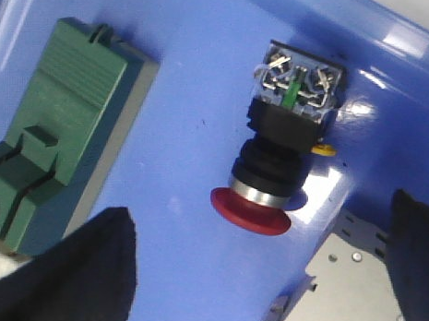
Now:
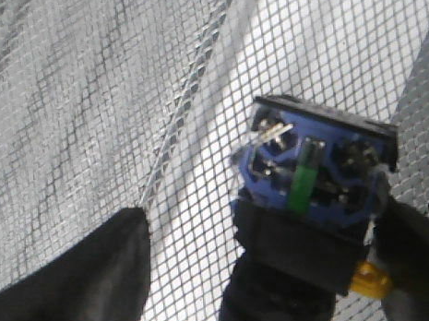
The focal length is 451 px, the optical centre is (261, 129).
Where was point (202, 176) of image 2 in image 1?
out of view
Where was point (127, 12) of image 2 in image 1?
out of view
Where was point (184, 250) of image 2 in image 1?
out of view
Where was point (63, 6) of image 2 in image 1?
out of view
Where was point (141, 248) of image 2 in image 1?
on the gripper
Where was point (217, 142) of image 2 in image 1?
out of view
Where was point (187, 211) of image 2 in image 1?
out of view
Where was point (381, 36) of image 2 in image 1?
out of view
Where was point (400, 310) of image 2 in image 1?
on the gripper
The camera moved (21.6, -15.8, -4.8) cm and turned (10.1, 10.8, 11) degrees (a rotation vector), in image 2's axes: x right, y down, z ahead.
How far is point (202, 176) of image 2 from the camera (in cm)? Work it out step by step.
Same point in image 1: out of view, so can't triangulate
Depth by eye ≈ 25.4 cm
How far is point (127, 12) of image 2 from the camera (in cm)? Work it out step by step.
Same point in image 1: out of view, so can't triangulate
Depth by eye ≈ 24.2 cm
